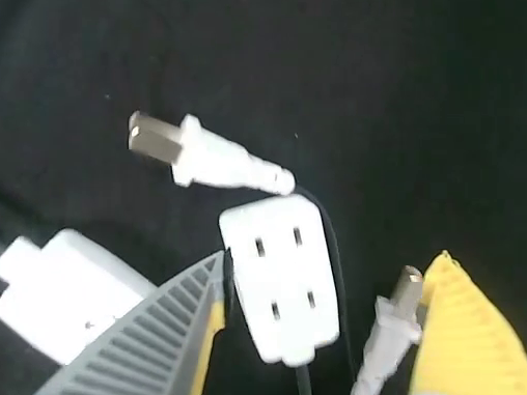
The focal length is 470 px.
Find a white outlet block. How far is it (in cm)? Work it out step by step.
Location: (280, 277)
Edges: (265, 199), (306, 364)
Size in pixels = sqrt((306 - 265)^2 + (364 - 199)^2) = 170 px
Real size ≈ 5.7 cm
Depth = focal length * real size / size in pixels = 470 * 5.7 / 170 = 15.8 cm
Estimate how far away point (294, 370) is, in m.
0.17
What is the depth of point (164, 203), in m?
0.15
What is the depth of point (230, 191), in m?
0.15
